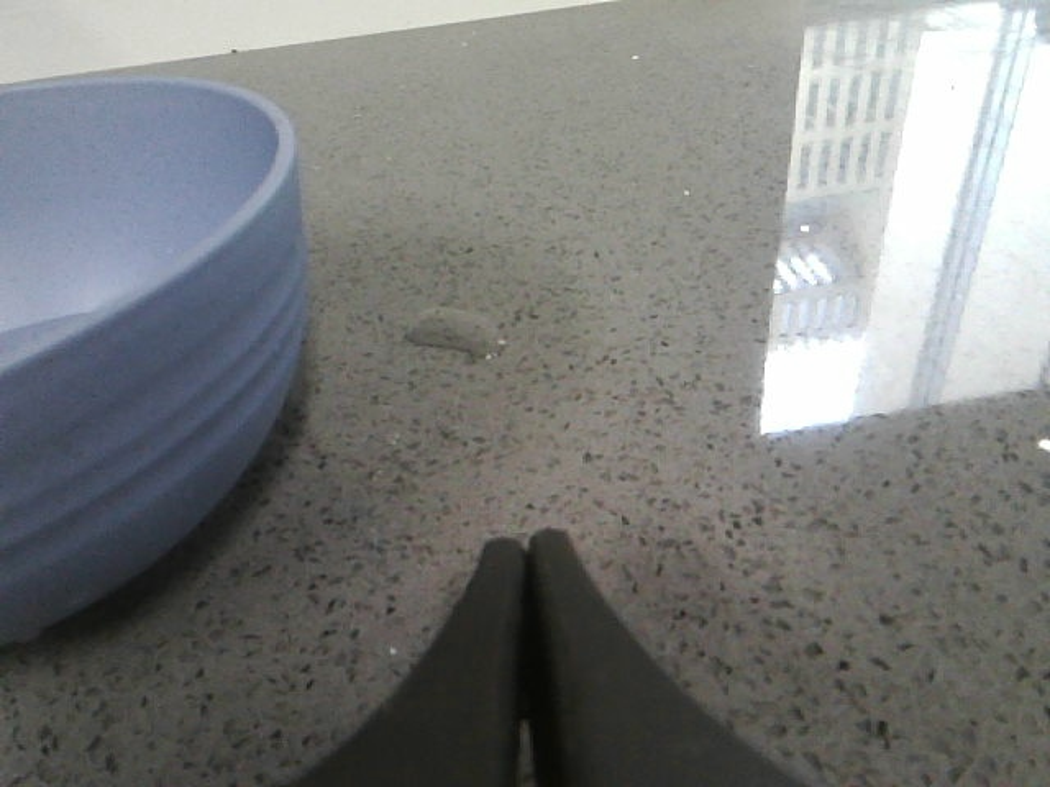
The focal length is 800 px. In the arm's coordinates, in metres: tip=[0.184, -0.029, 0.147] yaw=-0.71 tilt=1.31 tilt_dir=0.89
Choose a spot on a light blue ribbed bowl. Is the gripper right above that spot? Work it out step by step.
Light blue ribbed bowl: at (114, 328)
Where the gripper would land: (557, 713)
Gap right in the image ≈ -0.050 m
Gap up in the image ≈ 0.014 m
Image right, in the arm's axes = (cos(yaw), sin(yaw)) = (cos(-0.71), sin(-0.71)) = (0.758, -0.652)
Image up, in the arm's axes = (-sin(yaw), cos(yaw)) = (0.652, 0.758)
Move = gap right * image right + gap up * image up = -0.050 * (0.758, -0.652) + 0.014 * (0.652, 0.758) = (-0.029, 0.043) m
Goal = tip + move = (0.184, -0.029) + (-0.029, 0.043) = (0.155, 0.014) m
Distance to move = sqrt((-0.029)^2 + 0.043^2) = 0.052 m
Lined up (within 0.02 m)? 0.052 >= 0.02, so no
